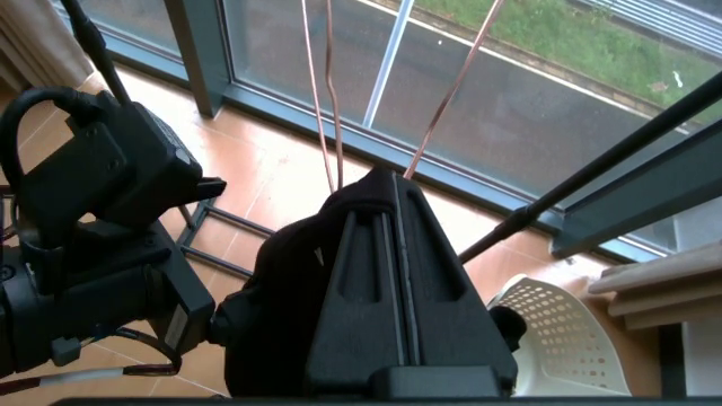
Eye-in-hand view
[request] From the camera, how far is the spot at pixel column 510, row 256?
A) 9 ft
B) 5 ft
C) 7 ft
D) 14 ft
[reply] B)
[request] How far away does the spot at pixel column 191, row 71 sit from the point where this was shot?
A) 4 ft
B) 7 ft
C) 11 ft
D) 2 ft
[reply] A)
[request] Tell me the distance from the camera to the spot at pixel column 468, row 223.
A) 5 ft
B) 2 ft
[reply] A)
